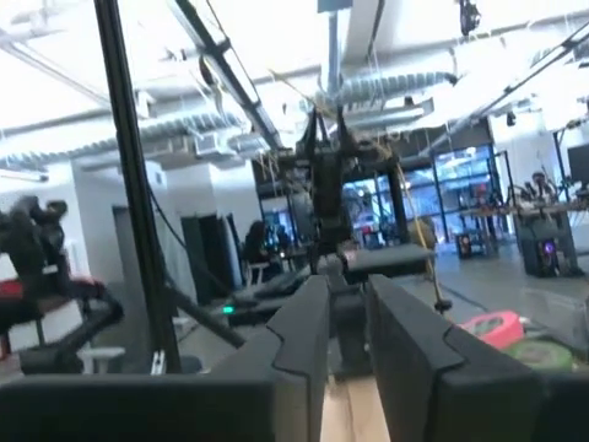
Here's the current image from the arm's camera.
Give me the depth of point (x=369, y=58). Tell me briefly. Depth: 4.01 metres.
Give me the depth of point (x=207, y=145). Tell me briefly. Depth: 4.67 metres.
Give me the depth of point (x=558, y=116). Tell me briefly. Depth: 4.88 metres.
Give me the depth of point (x=157, y=340). Tell me briefly. Depth: 0.77 metres.
Give me the depth of point (x=220, y=74). Tell me briefly. Depth: 3.57 metres.
Give me the depth of point (x=561, y=197). Tell me briefly. Depth: 4.39 metres.
what's the real distance point (x=207, y=145) to point (x=561, y=197)
Answer in a sentence. I get 4.10 metres.
